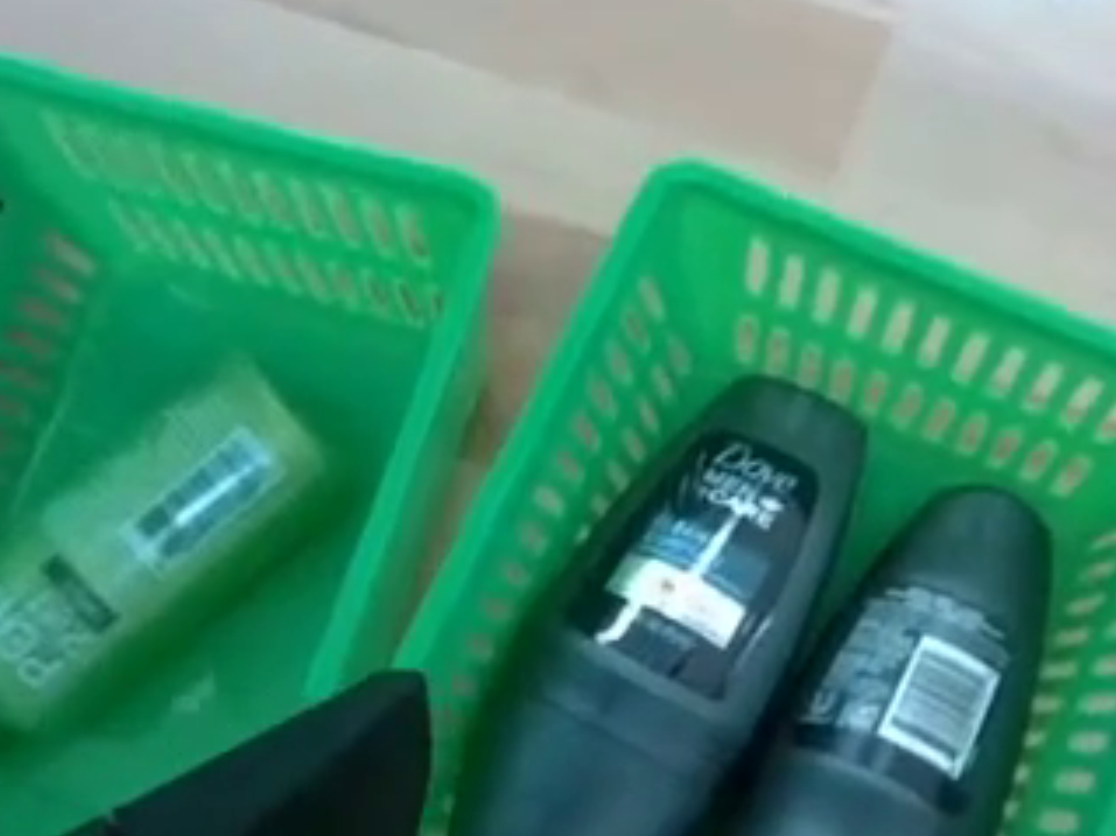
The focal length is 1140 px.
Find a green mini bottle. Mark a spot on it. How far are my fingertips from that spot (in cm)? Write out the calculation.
Where the fingertips would meet: pixel (836, 733), depth ≈ 10.9 cm
Green mini bottle: pixel (113, 571), depth ≈ 21.2 cm
Ahead = object depth - fingertip depth = 21.2 - 10.9 = 10.3 cm
Right of the fingertips ≈ -12.5 cm
Down from the fingertips ≈ -1.2 cm
Total distance = sqrt(ahead^2 + right^2 + down^2) = sqrt(10.3^2 + (-12.5)^2 + (-1.2)^2) = 16.2 cm
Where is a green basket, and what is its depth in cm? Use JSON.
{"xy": [89, 232], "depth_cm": 24.2}
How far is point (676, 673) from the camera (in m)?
0.193
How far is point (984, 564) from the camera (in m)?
0.214
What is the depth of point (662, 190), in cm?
19.4
